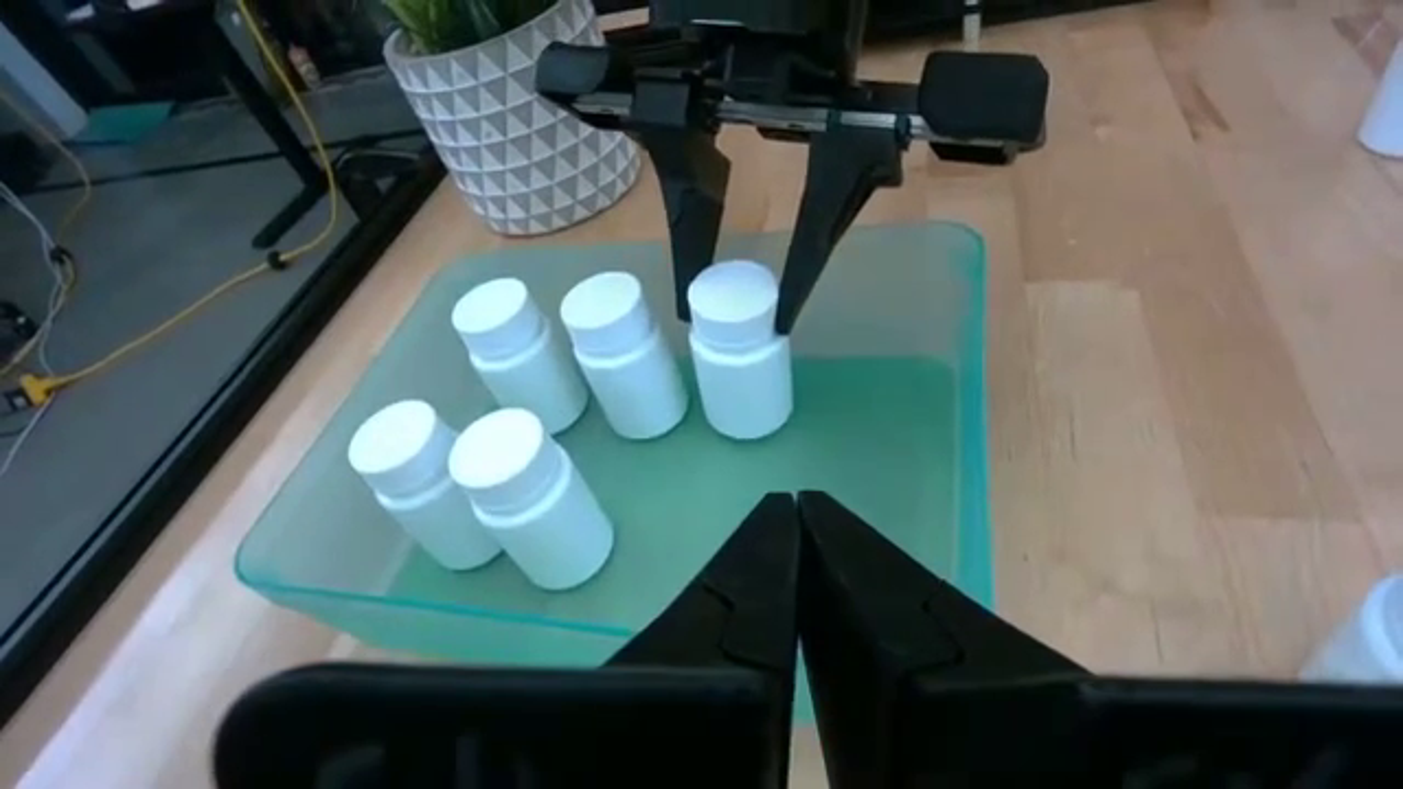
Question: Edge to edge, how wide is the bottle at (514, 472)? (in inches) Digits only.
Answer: 1.5

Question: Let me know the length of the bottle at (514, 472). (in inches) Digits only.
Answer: 3.0

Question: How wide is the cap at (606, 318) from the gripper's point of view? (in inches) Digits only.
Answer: 1.3

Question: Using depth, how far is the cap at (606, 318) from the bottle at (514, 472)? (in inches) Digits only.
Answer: 3.0

